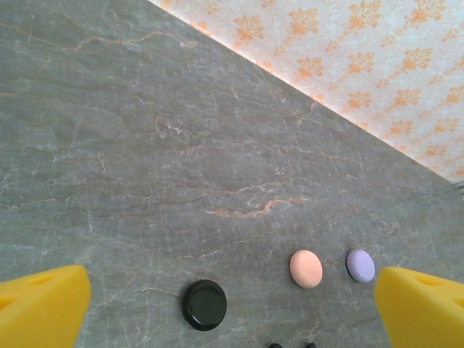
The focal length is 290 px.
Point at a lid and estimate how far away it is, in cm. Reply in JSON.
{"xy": [204, 301], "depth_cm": 29.2}
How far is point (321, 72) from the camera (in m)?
0.565
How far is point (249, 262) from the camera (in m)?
0.359
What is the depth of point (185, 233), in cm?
33.1
